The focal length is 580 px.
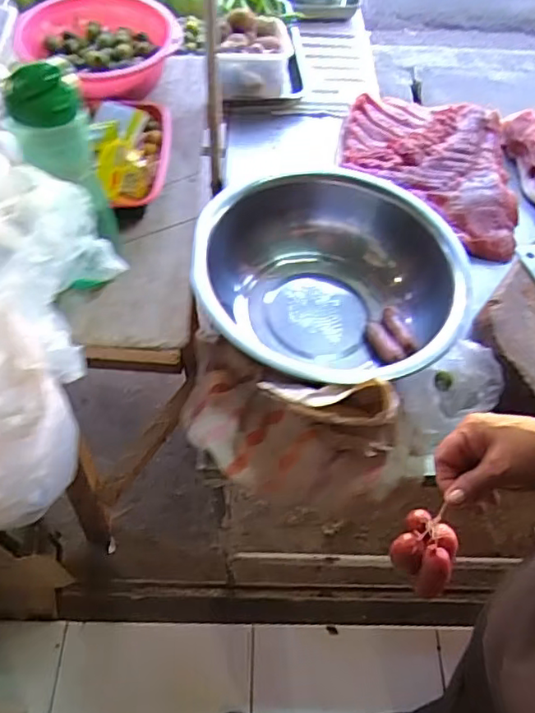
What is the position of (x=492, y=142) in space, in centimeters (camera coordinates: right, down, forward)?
(41.5, -39.4, 106.0)

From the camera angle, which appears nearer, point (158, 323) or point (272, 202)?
point (158, 323)

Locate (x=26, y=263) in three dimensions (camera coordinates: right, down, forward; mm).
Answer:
(-229, -89, 558)

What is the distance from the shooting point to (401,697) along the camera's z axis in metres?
1.16

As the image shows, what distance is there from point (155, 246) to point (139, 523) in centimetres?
80.2

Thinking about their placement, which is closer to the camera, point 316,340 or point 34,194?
point 34,194

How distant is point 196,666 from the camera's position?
1183 mm

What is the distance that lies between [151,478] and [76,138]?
95.3 centimetres

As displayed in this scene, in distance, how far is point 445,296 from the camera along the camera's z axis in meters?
0.80

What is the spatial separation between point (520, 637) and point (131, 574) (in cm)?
116.5

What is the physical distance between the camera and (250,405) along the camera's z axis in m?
0.75

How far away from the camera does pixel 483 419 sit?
1.616 ft

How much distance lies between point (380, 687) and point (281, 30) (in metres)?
1.35

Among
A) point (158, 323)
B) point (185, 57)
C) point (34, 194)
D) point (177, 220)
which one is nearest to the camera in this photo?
point (34, 194)

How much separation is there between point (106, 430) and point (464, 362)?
98.0cm

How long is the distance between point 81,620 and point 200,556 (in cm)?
27.6

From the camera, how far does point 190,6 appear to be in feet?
4.33

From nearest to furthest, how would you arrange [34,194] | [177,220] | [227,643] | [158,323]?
[34,194]
[158,323]
[177,220]
[227,643]

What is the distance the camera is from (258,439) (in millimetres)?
740

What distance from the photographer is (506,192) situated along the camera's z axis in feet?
3.34

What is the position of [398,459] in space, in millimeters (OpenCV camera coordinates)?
(169, 133, 756)

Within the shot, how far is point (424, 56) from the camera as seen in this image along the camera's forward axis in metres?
2.57

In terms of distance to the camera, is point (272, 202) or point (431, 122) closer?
point (272, 202)
